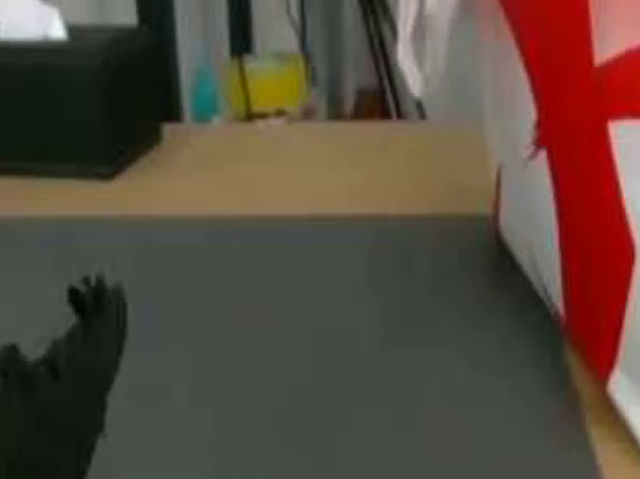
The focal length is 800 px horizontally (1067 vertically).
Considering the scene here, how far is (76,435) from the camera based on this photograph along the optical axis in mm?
110

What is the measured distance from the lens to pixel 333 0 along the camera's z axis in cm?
308.7

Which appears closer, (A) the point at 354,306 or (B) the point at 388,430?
(B) the point at 388,430

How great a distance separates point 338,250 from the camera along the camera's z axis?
2.070ft

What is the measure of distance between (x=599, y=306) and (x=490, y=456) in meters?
0.083

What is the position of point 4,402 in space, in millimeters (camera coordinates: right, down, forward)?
(-36, 14, 94)

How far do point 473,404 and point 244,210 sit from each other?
315mm

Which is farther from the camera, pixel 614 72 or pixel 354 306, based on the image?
pixel 354 306

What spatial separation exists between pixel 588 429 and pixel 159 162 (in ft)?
1.714

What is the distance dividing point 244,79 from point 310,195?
449 millimetres

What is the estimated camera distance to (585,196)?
39.2cm

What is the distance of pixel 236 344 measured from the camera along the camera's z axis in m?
0.521

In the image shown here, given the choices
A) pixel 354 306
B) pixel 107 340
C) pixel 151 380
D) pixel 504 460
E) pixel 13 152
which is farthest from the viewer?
pixel 13 152

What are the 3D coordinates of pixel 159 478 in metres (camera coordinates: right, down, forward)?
(-0.083, 0.095, 0.418)

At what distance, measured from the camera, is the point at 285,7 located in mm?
2074

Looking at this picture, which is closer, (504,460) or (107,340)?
(107,340)

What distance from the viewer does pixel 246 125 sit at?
36.43 inches

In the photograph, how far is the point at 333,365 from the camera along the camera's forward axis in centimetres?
49.3

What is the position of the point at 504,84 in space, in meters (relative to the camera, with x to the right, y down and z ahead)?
(0.105, -0.066, 0.449)

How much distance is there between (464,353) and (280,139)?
0.420m

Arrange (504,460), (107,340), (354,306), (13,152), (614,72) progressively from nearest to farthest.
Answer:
(107,340) < (614,72) < (504,460) < (354,306) < (13,152)

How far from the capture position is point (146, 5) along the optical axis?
42.46 inches

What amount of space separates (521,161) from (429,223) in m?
0.218
